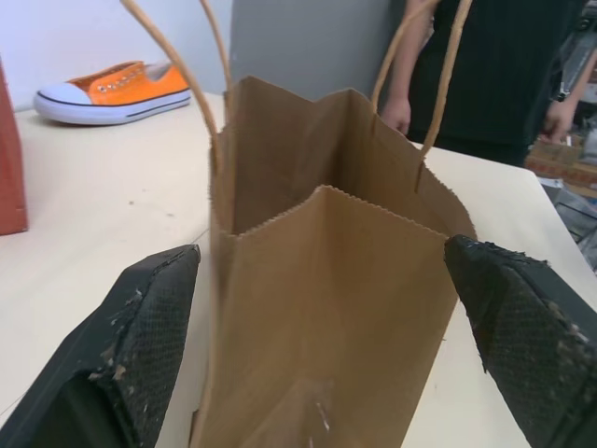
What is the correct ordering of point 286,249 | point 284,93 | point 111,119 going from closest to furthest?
point 286,249 → point 284,93 → point 111,119

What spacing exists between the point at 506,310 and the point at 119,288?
0.254ft

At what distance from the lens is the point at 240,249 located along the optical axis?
9.6 cm

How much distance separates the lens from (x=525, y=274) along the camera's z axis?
71 mm

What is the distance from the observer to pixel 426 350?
0.134m

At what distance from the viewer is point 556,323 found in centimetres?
6.2

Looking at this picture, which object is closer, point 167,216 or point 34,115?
point 167,216

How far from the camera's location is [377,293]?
0.128 m

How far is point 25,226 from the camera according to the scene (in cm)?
31.3

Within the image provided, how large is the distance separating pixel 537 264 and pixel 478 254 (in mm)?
13

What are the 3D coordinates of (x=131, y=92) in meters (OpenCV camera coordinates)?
(-0.259, -0.206, 0.564)

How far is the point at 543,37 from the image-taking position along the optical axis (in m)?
0.841

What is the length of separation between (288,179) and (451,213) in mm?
145

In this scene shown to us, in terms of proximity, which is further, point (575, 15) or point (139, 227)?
point (575, 15)

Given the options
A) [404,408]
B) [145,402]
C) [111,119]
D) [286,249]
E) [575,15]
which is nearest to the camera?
[145,402]

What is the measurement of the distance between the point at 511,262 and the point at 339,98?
0.631 feet

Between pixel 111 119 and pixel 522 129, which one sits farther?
pixel 522 129

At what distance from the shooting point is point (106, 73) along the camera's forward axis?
0.544m

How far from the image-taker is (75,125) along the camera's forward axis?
0.522 metres

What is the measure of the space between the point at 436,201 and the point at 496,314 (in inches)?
2.54

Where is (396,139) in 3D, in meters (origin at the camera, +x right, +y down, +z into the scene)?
(0.048, -0.043, 0.182)

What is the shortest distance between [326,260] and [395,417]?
0.077 m

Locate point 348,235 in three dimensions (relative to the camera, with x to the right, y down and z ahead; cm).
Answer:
(1.6, 0.3, 11.9)
